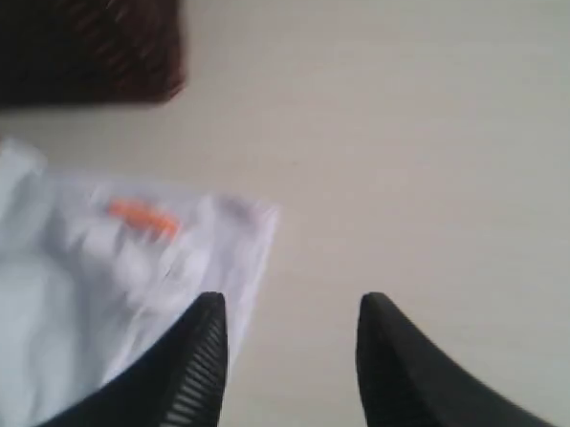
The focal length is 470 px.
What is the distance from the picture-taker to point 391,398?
92mm

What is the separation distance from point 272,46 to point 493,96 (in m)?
0.21

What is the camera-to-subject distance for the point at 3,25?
364 mm

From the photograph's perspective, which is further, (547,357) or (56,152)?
(56,152)

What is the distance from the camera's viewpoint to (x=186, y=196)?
0.40 m

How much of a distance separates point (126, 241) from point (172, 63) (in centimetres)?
16.6

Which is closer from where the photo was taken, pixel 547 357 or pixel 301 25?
pixel 547 357

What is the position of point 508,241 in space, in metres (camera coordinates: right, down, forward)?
(0.164, 0.020, 0.348)

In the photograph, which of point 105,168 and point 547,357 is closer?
point 547,357

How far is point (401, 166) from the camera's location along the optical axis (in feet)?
1.26

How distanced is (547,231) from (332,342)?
0.583 feet

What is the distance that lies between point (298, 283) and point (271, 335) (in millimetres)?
43

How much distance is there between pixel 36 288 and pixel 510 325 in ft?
1.08

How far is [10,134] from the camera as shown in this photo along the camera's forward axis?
442 mm

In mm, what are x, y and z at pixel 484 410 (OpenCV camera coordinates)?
(29, 29, 70)

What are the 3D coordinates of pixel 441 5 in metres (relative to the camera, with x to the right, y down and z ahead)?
(0.151, -0.201, 0.449)

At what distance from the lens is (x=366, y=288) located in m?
0.35

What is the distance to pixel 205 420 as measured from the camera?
99 millimetres

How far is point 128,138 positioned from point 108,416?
39.2 centimetres

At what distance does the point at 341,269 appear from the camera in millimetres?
355

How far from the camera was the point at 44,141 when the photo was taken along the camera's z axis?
43.5 centimetres
